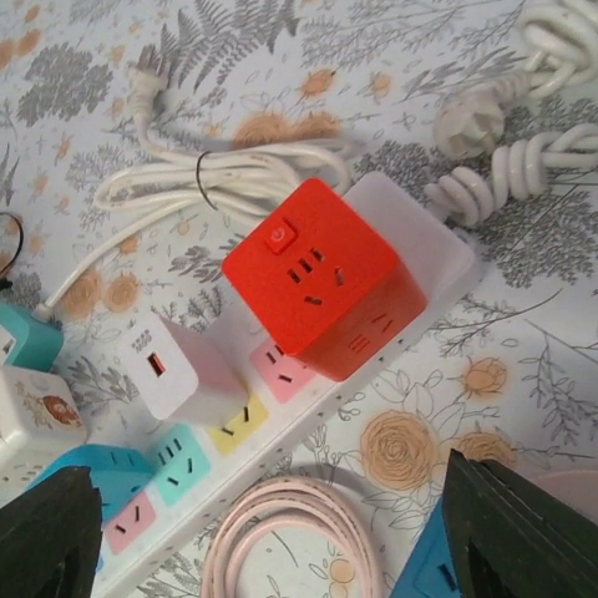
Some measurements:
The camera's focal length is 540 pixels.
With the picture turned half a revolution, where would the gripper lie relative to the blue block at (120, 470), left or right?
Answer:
Left
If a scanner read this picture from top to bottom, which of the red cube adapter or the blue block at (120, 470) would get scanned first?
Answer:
The red cube adapter
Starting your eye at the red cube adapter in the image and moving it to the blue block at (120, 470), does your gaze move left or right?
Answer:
Left
